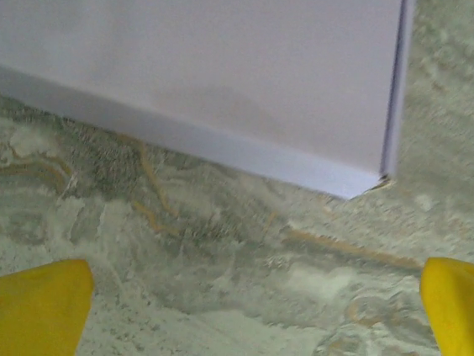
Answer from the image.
The separation between the fingertips and the paper box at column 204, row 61 measures ten centimetres.
